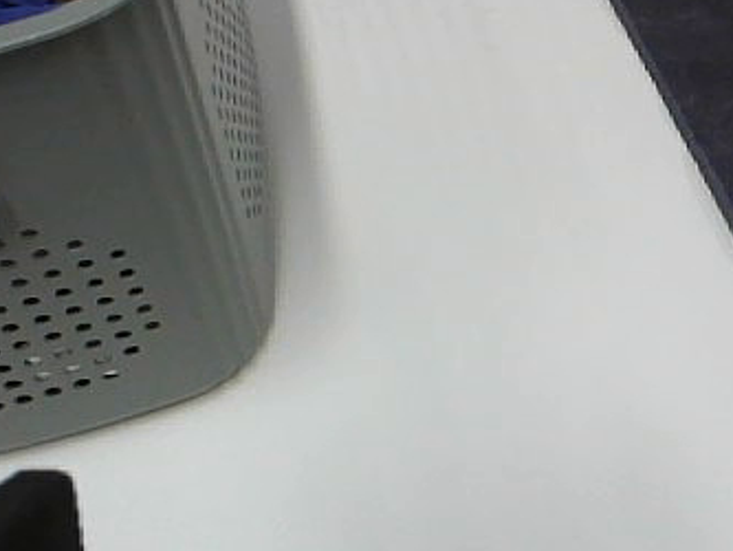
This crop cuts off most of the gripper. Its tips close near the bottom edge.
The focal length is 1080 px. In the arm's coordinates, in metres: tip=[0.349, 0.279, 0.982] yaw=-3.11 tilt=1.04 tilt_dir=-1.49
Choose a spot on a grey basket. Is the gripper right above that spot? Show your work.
Grey basket: at (106, 285)
Where the gripper would land: below the image
Error right in the image ~ -0.128 m
Error up in the image ~ 0.166 m
Image right, in the arm's axes = (cos(yaw), sin(yaw)) = (cos(-3.11), sin(-3.11)) = (-1.000, -0.032)
Image up, in the arm's axes = (-sin(yaw), cos(yaw)) = (0.032, -1.000)
Move = error right * image right + error up * image up = -0.128 * (-1.000, -0.032) + 0.166 * (0.032, -1.000) = (0.133, -0.162) m
Goal = tip + move = (0.349, 0.279) + (0.133, -0.162) = (0.482, 0.117) m
Distance to move = sqrt(0.133**2 + (-0.162)**2) = 0.210 m
Lined up (within 0.02 m)? 0.210 >= 0.02, so no
